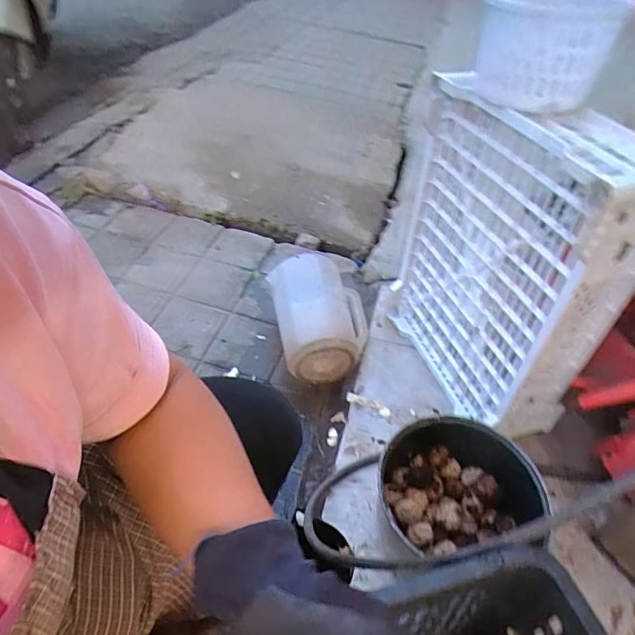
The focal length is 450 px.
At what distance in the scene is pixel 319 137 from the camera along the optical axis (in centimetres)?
110.2

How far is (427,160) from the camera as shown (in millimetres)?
668

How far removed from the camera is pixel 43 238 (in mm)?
227

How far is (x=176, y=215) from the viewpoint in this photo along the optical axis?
1108mm

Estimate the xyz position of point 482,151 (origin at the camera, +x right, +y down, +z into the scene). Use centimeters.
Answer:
(21.4, -21.6, 59.0)

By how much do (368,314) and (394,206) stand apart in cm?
28.5

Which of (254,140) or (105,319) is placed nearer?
(105,319)

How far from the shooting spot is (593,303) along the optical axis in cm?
56.7

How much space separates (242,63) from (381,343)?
76.6 cm

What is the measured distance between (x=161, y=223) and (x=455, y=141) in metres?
0.738

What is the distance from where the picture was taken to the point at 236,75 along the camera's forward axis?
1.134 meters

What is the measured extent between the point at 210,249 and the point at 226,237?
0.049 m

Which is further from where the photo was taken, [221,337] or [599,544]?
[221,337]

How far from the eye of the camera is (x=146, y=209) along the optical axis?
3.624ft

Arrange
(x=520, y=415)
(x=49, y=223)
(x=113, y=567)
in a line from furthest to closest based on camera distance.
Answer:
(x=520, y=415), (x=113, y=567), (x=49, y=223)

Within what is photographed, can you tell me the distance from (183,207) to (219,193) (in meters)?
0.097

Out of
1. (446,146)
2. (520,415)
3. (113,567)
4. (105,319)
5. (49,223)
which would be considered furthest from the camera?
(520,415)

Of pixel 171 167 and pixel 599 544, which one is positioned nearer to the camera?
pixel 599 544

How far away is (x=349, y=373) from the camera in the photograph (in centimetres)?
87.7

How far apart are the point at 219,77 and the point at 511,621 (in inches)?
48.45

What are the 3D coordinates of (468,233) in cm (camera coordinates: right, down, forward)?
(22.1, -12.4, 66.7)

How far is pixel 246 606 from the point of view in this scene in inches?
10.66

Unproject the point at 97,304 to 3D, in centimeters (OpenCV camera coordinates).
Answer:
(-12.8, -0.8, 26.4)
